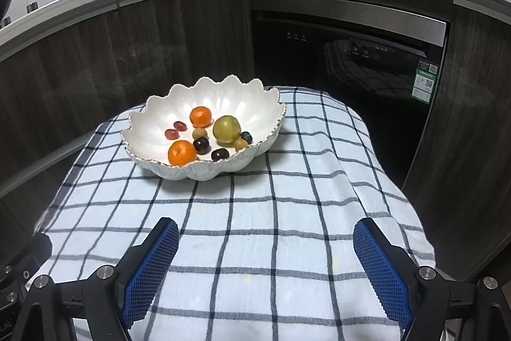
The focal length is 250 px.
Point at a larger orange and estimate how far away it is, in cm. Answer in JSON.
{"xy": [181, 153], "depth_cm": 36.7}
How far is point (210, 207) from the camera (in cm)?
33.2
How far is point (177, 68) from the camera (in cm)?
71.2
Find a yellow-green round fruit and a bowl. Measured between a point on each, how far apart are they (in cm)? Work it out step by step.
Yellow-green round fruit: at (226, 129), depth ≈ 40.8 cm
Bowl: at (258, 109), depth ≈ 48.0 cm
Difference across the image ≈ 6.7 cm
Depth difference = 48.0 − 40.8 = 7.2 cm
Distance = √(difference across the image² + depth difference²) = √(6.7² + 7.2²) = 9.8 cm
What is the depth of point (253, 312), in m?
0.213
